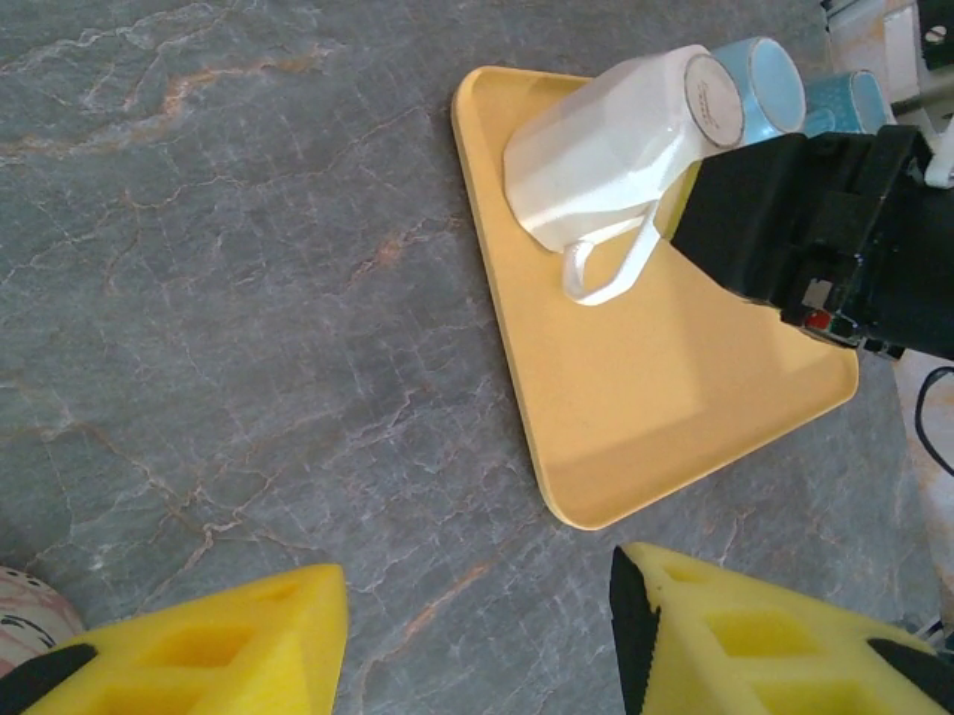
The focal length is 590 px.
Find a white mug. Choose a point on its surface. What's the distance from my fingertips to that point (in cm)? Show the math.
Where the fingertips would meet: at (477, 575), depth ~ 9.4 cm
White mug: at (591, 167), depth ~ 28.9 cm
Ahead = object depth - fingertip depth = 28.9 - 9.4 = 19.5 cm
Right of the fingertips ~ 5.9 cm
Down from the fingertips ~ -12.9 cm
Straight-line distance = sqrt(ahead**2 + right**2 + down**2) = sqrt(19.5**2 + 5.9**2 + (-12.9)**2) = 24.1 cm
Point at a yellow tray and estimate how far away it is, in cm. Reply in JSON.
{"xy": [650, 388], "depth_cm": 38.4}
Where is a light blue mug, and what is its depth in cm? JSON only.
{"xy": [763, 70], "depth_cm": 31.6}
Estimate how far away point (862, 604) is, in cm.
49.9
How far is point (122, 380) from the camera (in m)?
0.22
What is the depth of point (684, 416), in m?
0.40
